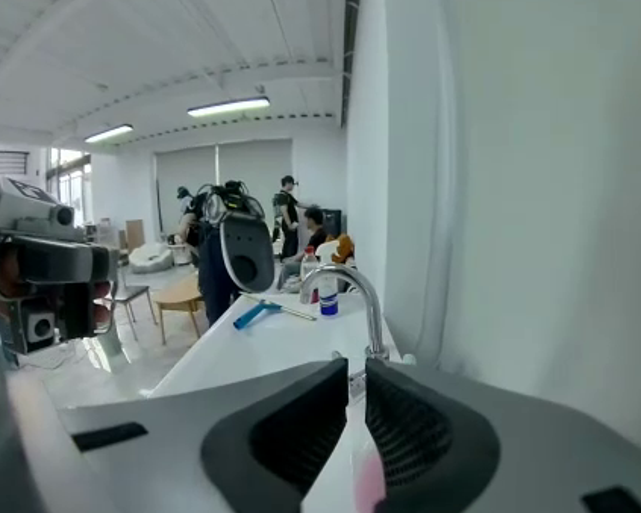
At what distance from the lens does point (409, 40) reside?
42.0 cm

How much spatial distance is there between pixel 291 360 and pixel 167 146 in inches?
183.99

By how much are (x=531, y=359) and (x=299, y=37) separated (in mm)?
2681

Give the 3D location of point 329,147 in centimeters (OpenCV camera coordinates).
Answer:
(10.9, -172.1, 340.1)

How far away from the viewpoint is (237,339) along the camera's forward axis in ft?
2.084

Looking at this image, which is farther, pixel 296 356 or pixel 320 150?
pixel 320 150

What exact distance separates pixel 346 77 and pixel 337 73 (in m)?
0.185

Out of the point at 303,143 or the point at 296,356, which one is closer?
the point at 296,356

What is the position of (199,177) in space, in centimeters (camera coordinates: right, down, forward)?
(-216.9, -135.2, 378.1)

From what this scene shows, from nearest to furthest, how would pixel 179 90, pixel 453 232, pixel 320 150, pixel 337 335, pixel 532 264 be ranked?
pixel 532 264
pixel 453 232
pixel 337 335
pixel 179 90
pixel 320 150

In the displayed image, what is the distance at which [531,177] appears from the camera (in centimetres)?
23.7

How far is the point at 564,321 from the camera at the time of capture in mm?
185

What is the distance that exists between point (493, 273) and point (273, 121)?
3.940 metres

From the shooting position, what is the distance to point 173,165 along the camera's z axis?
3.754 metres

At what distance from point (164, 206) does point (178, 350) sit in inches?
130.72

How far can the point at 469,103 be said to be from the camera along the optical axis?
0.374m

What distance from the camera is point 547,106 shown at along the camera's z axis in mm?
176

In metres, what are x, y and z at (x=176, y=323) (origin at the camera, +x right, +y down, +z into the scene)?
(-1.421, 0.652, 2.093)

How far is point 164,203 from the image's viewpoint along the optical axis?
3.927 meters

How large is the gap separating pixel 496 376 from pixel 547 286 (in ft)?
0.713

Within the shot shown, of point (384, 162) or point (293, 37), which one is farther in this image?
point (293, 37)

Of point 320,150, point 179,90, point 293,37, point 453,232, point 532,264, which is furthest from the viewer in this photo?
point 320,150

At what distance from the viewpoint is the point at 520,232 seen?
273 millimetres
